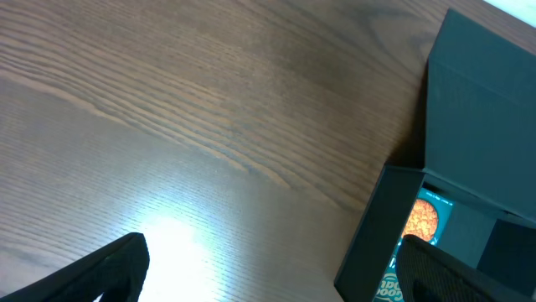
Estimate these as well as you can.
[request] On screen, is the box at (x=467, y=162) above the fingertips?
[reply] Yes.
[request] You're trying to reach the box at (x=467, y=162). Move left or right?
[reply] I'd say right.
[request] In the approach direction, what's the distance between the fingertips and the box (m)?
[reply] About 0.212 m.
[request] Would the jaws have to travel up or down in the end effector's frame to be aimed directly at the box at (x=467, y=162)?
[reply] Go down.
